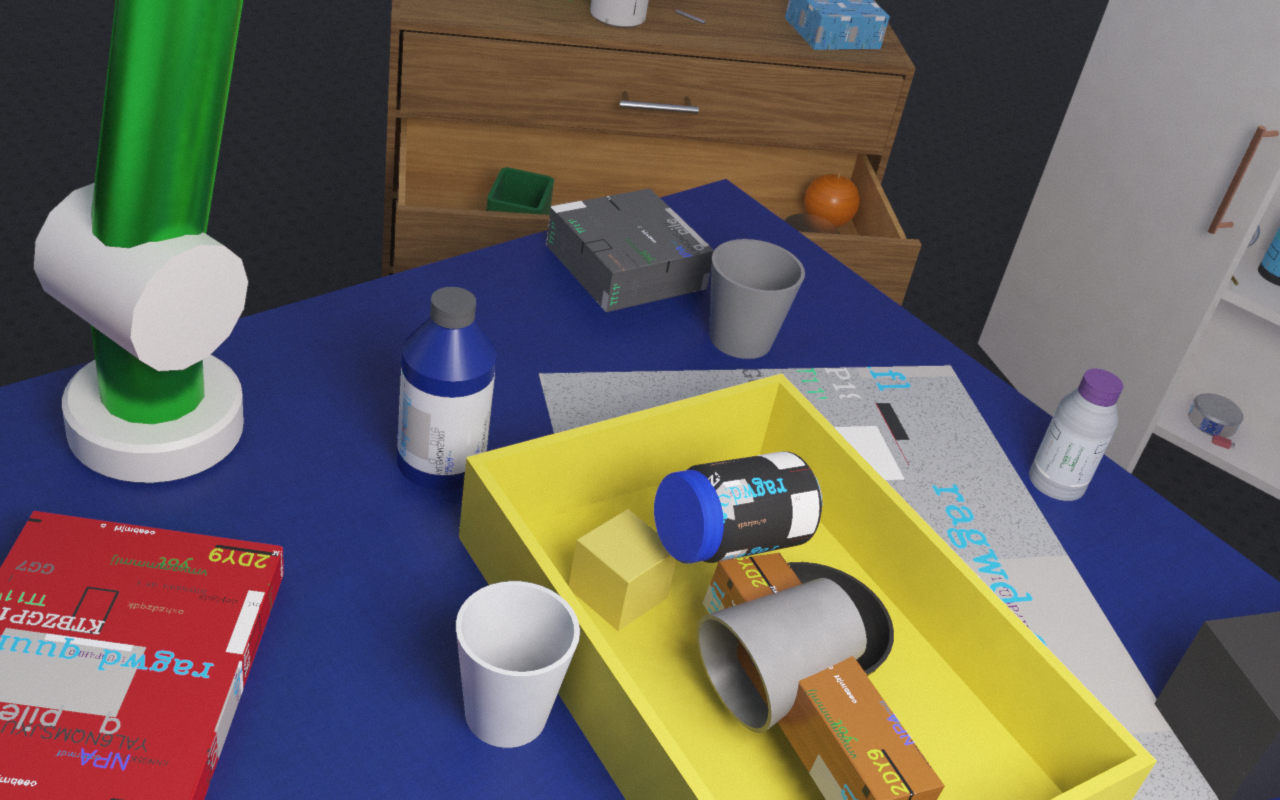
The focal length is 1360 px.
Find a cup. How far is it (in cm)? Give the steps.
Pixel: (746, 309)
Edges: (754, 357), (759, 240)
Apparent size = √((759 - 754)² + (357 - 240)²) = 117 px
True size ≈ 10.1 cm
Depth = focal length · true size / apparent size = 1360 · 10.1 / 117 = 117.4 cm
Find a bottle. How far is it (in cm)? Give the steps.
Pixel: (445, 393)
Edges: (400, 385), (492, 391)
Apparent size = √((492 - 400)² + (391 - 385)²) = 92 px
True size ≈ 6.3 cm
Depth = focal length · true size / apparent size = 1360 · 6.3 / 92 = 93.1 cm
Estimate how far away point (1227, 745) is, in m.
0.853
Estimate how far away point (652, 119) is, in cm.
181.6
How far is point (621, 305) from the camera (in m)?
1.181
